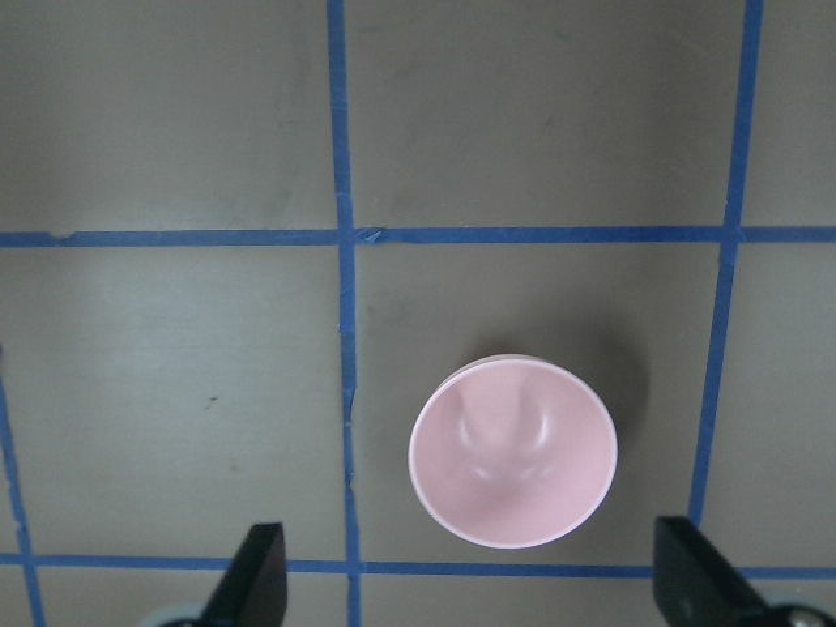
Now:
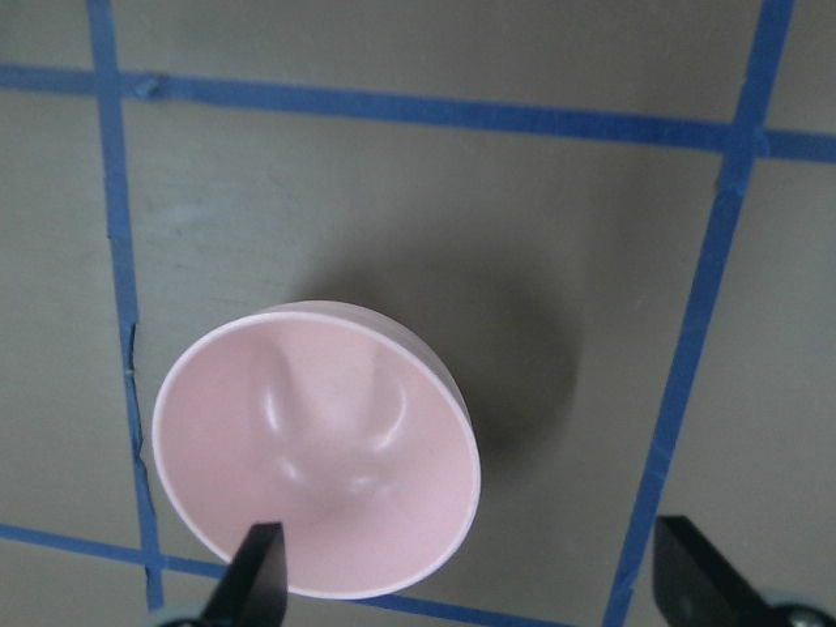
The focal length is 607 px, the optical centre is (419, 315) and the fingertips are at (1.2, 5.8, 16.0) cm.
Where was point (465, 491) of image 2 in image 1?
[606, 458]
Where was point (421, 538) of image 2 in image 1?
[576, 499]
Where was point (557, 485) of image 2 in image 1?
[642, 461]
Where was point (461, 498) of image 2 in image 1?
[603, 464]
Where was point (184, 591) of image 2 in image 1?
[376, 588]
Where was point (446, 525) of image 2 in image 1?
[593, 486]
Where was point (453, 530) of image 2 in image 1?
[600, 487]
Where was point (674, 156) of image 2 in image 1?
[692, 247]
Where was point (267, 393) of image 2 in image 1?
[461, 423]
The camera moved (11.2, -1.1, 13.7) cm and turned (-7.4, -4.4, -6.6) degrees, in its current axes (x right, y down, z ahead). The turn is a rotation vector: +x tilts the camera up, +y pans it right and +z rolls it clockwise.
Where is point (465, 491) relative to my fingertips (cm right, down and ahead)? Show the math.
Same point in image 1: (606, 458)
Lens distortion: small
Corrected for the turn = (606, 458) rotated by (7.4, 4.4, 6.6) degrees = (640, 403)
Shift in x = 640 − 465 = 175 px
Pixels from centre = 640 − 419 = 221 px
Depth = (focal length × move right − pixels from centre × move ahead) ÷ shift = (607 × 11.2 − 221 × 13.7) ÷ 175 = (6798.4 − 3027.7) ÷ 175 = 3770.7 ÷ 175 = 21.5 cm
Right of the camera = (x − centre x) × depth ÷ focal length = (465 − 419) × 21.5 ÷ 607 = 1.6 cm
Down from the camera = (y − centre y) × depth ÷ focal length = (491 − 315) × 21.5 ÷ 607 = 6.2 cm
From the fingertips = (right, down, depth) − fingertips = (1.6, 6.2, 21.5) − (1.2, 5.8, 16.0) = (0.4, 0.4, 5.5) cm
If I closed now, would that point be between the fingertips? no
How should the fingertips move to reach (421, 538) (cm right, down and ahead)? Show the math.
Same point in image 1: (576, 499)
Lens distortion: small
Corrected for the turn = (576, 499) rotated by (7.4, 4.4, 6.6) degrees = (603, 438)
Shift in x = 603 − 421 = 182 px
Pixels from centre = 603 − 419 = 184 px
Depth = (focal length × move right − pixels from centre × move ahead) ÷ shift = (607 × 11.2 − 184 × 13.7) ÷ 182 = (6798.4 − 2520.8) ÷ 182 = 4277.6 ÷ 182 = 23.5 cm
Right of the camera = (x − centre x) × depth ÷ focal length = (421 − 419) × 23.5 ÷ 607 = 0.1 cm
Down from the camera = (y − centre y) × depth ÷ focal length = (538 − 315) × 23.5 ÷ 607 = 8.6 cm
From the fingertips = (right, down, depth) − fingertips = (0.1, 8.6, 23.5) − (1.2, 5.8, 16.0) = (-1.1, 2.8, 7.5) cm
If I closed now, would that point be between the fingertips? no
